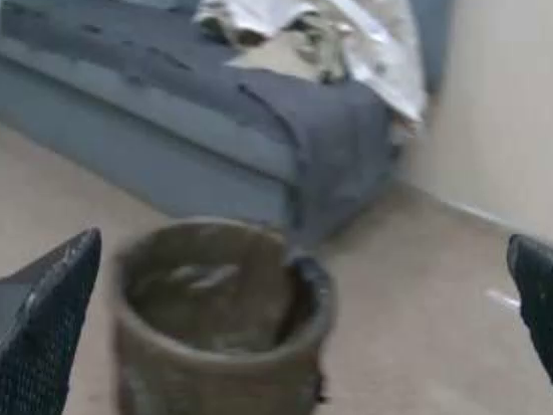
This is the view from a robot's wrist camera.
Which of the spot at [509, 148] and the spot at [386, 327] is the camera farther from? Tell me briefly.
the spot at [509, 148]

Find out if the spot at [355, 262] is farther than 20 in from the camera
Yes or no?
yes

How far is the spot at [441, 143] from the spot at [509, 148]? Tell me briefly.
approx 7.5 in

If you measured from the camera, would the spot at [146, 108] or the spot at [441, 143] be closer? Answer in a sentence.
I'd say the spot at [146, 108].

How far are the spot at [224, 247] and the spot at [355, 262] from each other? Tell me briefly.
24.5 in

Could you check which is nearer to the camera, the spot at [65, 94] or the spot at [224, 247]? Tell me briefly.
Looks like the spot at [224, 247].

